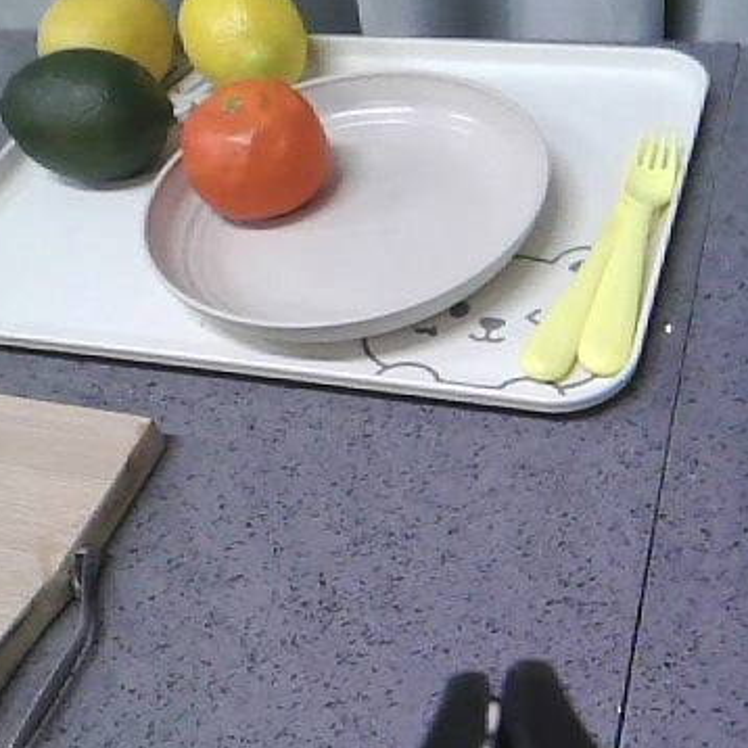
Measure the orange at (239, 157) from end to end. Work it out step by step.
Actual size ≈ 6.9 cm
Edges: (191, 181), (318, 118)
Size in the image = √((318 − 191)² + (181 − 118)²) = 142 px
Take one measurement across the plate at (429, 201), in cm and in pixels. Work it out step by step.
Actual size ≈ 20.0 cm
Edges: (184, 302), (524, 113)
Size in the image = √((524 − 184)² + (302 − 113)²) = 389 px
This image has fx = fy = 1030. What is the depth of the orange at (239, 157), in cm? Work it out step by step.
Depth = focal length × actual size / size in the image = 1030 × 6.9 / 142 = 50.0 cm
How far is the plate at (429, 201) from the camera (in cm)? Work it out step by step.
Depth = focal length × actual size / size in the image = 1030 × 20.0 / 389 = 53.0 cm
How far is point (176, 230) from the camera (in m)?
0.516
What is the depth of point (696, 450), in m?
0.414
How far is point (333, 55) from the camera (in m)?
0.630
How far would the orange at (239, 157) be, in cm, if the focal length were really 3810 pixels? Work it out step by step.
Depth = focal length × actual size / size in the image = 3810 × 6.9 / 142 = 185.1 cm
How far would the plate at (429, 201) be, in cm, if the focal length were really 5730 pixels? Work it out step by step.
Depth = focal length × actual size / size in the image = 5730 × 20.0 / 389 = 294.6 cm
